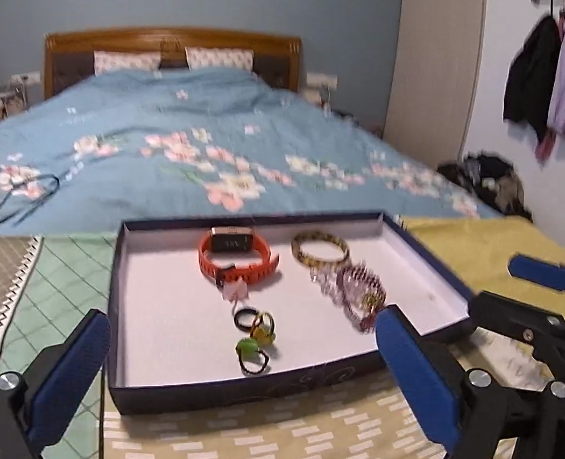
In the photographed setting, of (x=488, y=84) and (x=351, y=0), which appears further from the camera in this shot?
(x=351, y=0)

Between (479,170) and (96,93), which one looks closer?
(96,93)

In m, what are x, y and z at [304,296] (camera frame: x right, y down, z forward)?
(0.019, 0.058, 0.282)

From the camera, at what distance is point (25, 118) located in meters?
0.97

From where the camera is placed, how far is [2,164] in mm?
665

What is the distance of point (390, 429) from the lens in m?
0.18

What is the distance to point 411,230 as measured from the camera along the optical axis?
16.27 inches

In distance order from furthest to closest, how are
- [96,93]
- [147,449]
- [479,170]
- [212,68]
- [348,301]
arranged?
[212,68] → [479,170] → [96,93] → [348,301] → [147,449]

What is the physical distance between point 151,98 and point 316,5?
1.54 meters

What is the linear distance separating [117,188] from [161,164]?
11.7cm

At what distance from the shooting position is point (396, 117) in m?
2.51

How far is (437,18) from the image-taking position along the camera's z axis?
1839 millimetres

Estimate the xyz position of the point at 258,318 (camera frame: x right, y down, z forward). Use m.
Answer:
(-0.017, 0.067, 0.244)

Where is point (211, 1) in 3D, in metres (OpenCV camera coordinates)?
(-0.438, -1.552, 1.831)

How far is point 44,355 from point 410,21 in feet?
9.39

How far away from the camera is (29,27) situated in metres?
1.48

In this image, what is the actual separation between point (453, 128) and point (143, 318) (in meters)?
2.23

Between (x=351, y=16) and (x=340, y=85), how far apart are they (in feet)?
1.87

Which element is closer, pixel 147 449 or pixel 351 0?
pixel 147 449

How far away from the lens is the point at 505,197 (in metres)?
1.43

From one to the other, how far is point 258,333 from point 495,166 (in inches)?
70.26

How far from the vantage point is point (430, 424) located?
69mm

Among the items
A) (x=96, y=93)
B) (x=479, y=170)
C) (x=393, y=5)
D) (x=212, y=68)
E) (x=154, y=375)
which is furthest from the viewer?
(x=393, y=5)
